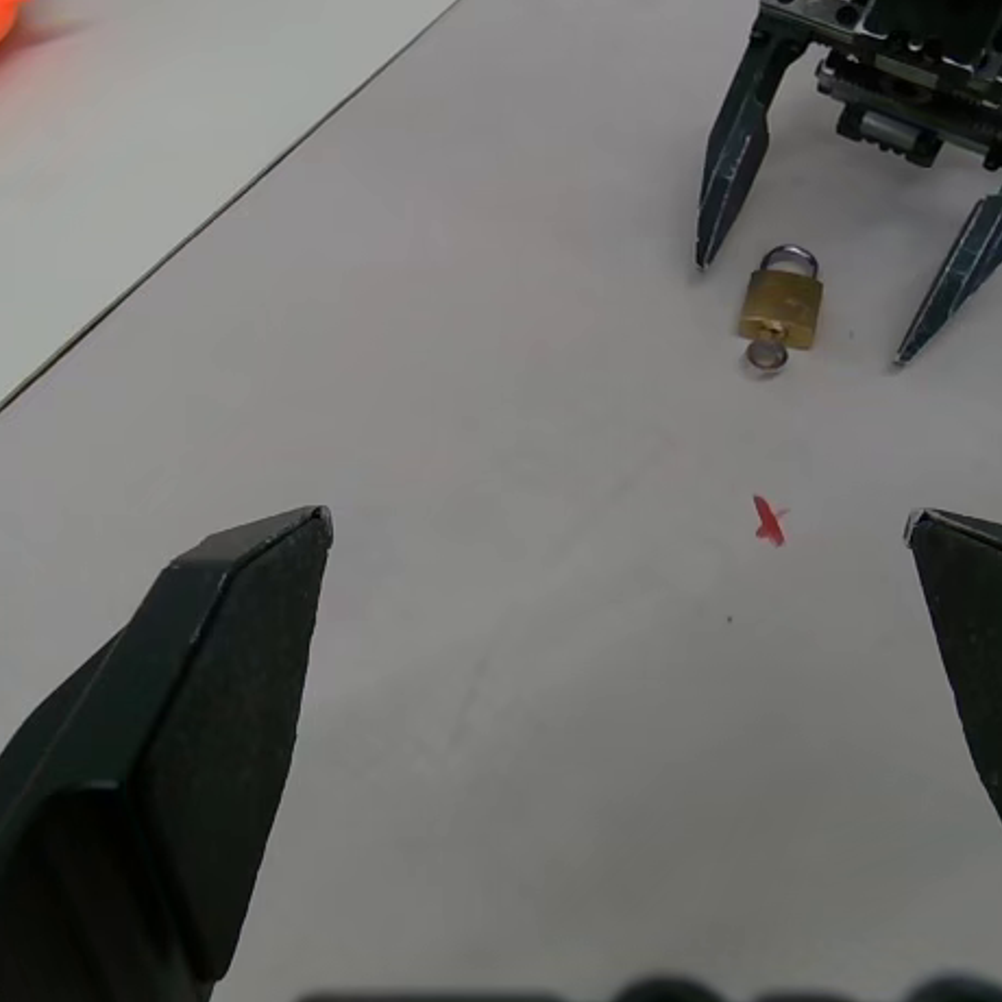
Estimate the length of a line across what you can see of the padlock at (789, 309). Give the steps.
Real size: about 2.2 cm
Endpoints: (744, 301), (817, 315)
Size in pixels = sqrt((817 - 744)^2 + (315 - 301)^2) = 74 px
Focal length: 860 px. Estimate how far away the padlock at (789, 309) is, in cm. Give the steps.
Distance = focal length * real size / size in pixels = 860 * 2.2 / 74 = 25.6 cm
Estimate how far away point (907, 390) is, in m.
0.25
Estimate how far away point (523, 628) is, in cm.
21.4
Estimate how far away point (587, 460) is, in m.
0.24
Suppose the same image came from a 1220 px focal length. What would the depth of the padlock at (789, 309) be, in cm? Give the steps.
Distance = focal length * real size / size in pixels = 1220 * 2.2 / 74 = 36.3 cm
